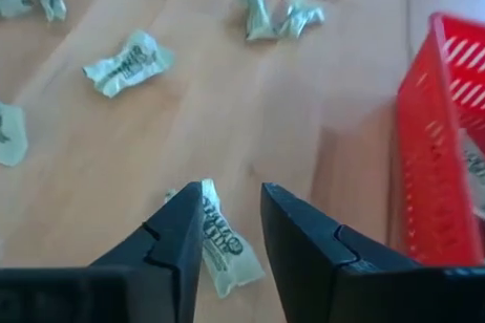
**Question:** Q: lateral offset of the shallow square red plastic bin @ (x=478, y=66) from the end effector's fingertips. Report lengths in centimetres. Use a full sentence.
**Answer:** Centering the tool tip on the shallow square red plastic bin @ (x=478, y=66) calls for a sideways translation of 15.5 centimetres right.

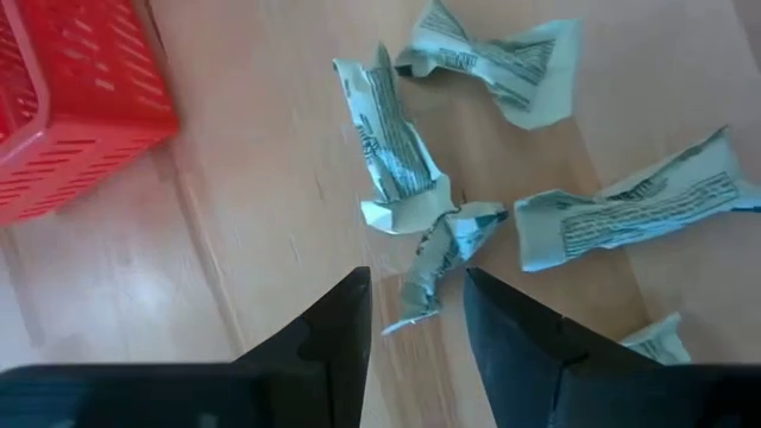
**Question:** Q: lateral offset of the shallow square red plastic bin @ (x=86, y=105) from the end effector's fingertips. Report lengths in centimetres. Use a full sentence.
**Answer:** Centering the tool tip on the shallow square red plastic bin @ (x=86, y=105) calls for a sideways translation of 9.4 centimetres left.

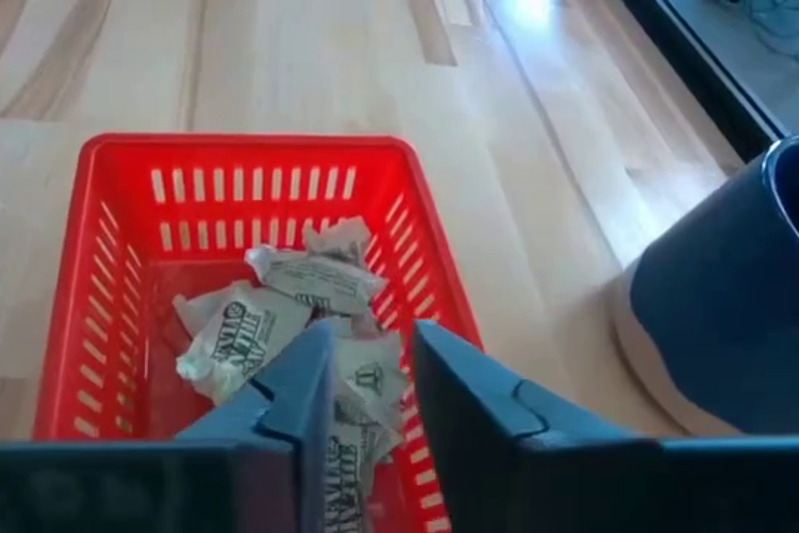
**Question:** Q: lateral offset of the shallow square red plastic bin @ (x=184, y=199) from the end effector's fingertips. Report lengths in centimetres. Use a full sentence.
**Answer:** Centering the tool tip on the shallow square red plastic bin @ (x=184, y=199) calls for a sideways translation of 6.7 centimetres left.

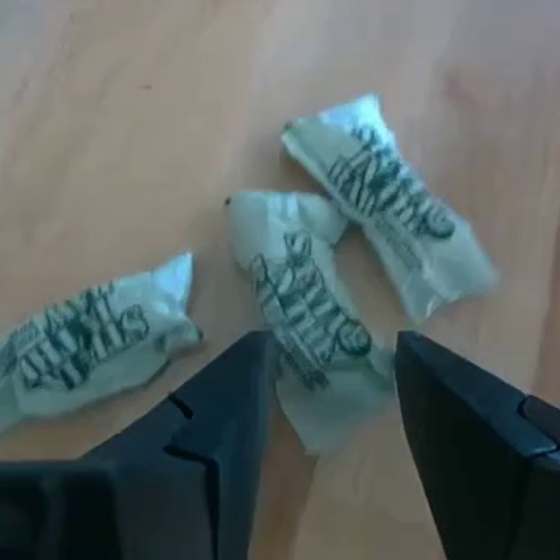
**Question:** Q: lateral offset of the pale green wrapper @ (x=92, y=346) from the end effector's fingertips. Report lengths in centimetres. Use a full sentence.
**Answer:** Centering the tool tip on the pale green wrapper @ (x=92, y=346) calls for a sideways translation of 5.1 centimetres left.

